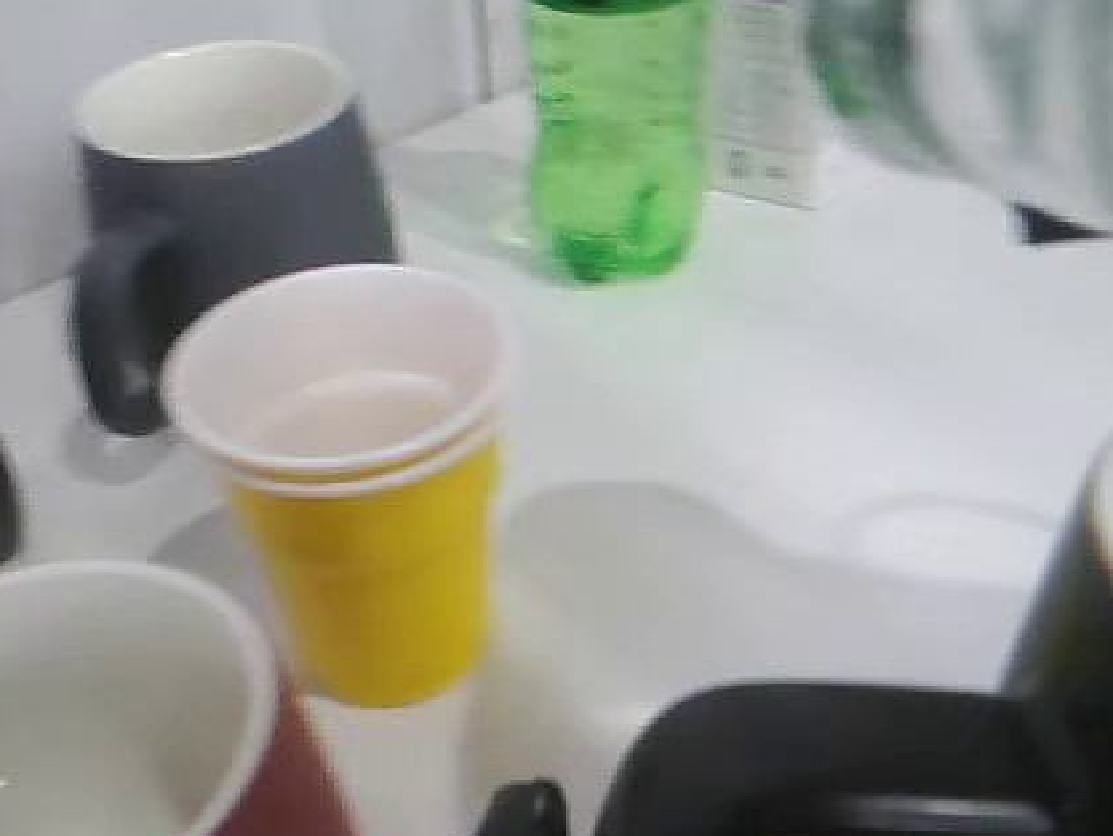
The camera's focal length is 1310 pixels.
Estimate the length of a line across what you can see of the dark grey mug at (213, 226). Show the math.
True size ≈ 9.9 cm
Edges: (75, 267), (383, 178)
Size in the image = √((383 - 75)² + (267 - 178)²) = 321 px
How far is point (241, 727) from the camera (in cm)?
21.7
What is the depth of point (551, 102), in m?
0.422
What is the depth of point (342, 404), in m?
0.306
